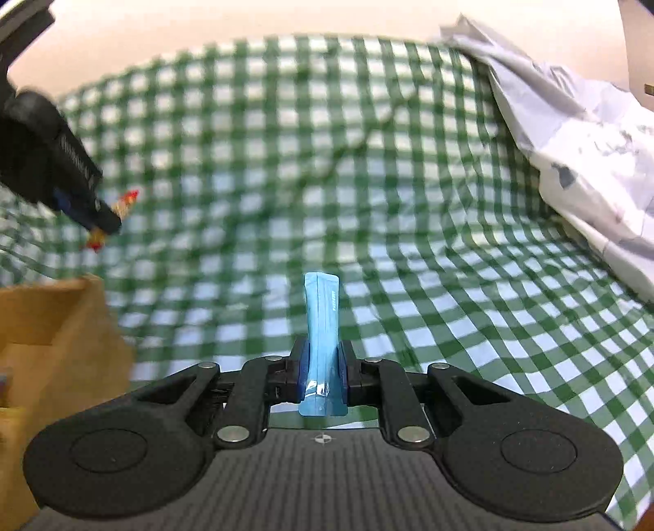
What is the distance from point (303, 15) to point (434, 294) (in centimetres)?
68.3

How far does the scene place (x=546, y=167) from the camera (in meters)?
0.496

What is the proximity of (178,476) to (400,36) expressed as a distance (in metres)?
0.872

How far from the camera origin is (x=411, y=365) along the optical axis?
12.47 inches

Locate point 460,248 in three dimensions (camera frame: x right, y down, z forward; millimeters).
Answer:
(253, -45, 526)

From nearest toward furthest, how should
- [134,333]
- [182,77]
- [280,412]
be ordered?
[280,412], [134,333], [182,77]

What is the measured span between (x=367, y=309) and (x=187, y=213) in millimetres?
345

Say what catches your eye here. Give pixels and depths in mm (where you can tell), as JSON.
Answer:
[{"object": "wooden box", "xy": [49, 327]}, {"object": "candy", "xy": [126, 200]}, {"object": "long light-blue snack packet", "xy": [322, 323], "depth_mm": 127}, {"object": "crumpled white printed sheet", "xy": [581, 143]}]

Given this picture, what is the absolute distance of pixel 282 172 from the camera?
490mm

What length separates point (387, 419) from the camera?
2.46 inches

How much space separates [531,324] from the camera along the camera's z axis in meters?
0.350

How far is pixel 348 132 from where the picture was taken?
19.78 inches

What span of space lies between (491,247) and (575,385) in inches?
13.07

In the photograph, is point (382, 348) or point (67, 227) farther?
point (67, 227)

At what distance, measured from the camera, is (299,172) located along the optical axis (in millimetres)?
491

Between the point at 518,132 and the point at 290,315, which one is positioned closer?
the point at 290,315

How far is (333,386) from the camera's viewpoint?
115 millimetres

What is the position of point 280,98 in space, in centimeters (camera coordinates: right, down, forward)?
(-7.7, -31.4, 48.2)
